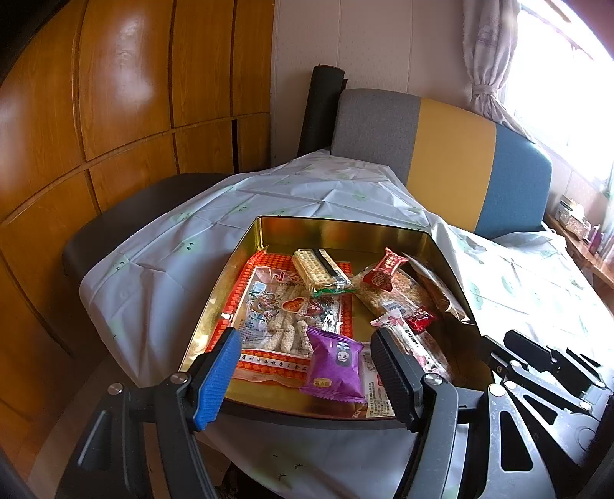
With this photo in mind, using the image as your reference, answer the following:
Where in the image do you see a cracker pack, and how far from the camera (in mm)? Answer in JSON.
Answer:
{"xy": [321, 270], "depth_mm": 290}

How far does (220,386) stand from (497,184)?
1163 millimetres

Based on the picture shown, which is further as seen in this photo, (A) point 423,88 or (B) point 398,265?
(A) point 423,88

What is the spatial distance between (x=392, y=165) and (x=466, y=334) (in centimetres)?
90.0

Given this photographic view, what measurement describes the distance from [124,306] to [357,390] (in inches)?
12.43

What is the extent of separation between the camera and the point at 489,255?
1.289ft

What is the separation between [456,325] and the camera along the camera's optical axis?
22.7 centimetres

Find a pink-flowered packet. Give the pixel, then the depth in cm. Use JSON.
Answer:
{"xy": [411, 338], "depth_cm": 19.1}

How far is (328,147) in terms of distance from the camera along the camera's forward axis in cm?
105.5

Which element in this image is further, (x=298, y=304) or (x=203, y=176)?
(x=203, y=176)

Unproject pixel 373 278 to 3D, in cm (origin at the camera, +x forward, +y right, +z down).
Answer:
(27.1, 8.0, 1.1)

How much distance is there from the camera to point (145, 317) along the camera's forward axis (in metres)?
0.25

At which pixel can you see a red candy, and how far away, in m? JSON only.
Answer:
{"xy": [386, 268], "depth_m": 0.274}

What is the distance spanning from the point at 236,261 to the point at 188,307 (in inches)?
3.37

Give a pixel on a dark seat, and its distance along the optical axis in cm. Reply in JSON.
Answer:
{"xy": [127, 218], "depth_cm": 49.1}

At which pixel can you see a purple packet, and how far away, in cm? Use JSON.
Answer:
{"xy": [336, 365], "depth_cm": 17.9}

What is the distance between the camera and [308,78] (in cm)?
104.2

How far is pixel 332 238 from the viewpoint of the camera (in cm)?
36.5

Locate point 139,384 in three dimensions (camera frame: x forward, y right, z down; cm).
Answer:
(19.2, -18.3, 12.8)

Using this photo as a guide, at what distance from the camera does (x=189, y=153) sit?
0.82 m

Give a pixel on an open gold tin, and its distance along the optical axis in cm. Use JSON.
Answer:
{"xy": [342, 224], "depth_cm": 35.2}

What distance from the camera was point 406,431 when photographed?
0.547 feet

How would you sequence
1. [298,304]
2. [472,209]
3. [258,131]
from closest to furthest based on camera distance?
[298,304]
[472,209]
[258,131]
